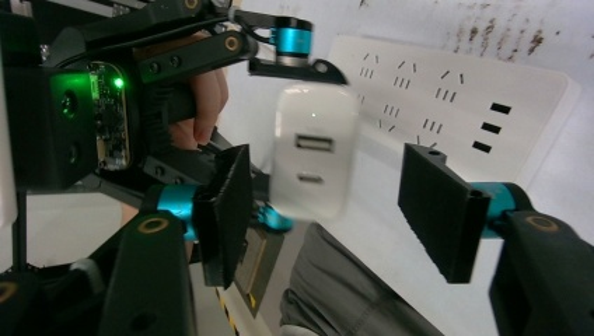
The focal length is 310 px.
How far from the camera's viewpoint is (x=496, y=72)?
0.207 metres

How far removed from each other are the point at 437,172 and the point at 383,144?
19.7 cm

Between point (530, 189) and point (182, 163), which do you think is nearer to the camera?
point (182, 163)

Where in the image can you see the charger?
(313, 160)

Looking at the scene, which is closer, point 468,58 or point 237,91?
point 468,58

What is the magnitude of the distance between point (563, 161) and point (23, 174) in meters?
0.292

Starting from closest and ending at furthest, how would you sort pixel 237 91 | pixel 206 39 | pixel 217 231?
1. pixel 217 231
2. pixel 206 39
3. pixel 237 91

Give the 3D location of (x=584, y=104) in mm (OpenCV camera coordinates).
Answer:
(184, -40, 193)

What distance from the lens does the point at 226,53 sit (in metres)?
0.129

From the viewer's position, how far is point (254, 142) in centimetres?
50.7

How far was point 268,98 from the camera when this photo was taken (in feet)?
1.552

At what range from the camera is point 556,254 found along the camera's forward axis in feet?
0.197

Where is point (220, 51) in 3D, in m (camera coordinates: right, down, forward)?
(-0.032, -0.049, 0.128)

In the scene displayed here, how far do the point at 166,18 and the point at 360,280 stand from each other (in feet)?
1.218

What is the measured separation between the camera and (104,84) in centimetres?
13.2

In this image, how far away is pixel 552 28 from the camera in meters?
0.206

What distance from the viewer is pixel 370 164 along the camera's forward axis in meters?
0.319

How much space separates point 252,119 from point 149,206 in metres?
0.444
